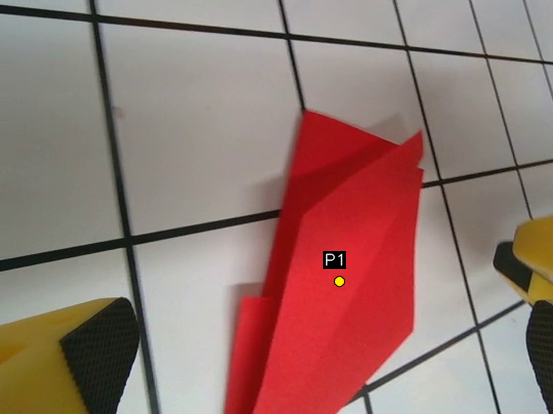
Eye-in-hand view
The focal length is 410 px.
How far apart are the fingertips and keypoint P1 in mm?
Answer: 111 mm
